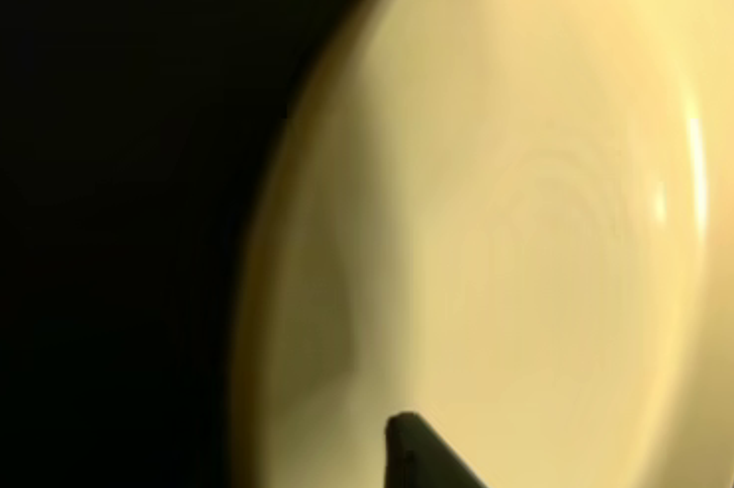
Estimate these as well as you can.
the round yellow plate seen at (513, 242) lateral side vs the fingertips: right
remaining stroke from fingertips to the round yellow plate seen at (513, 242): 5.8 cm
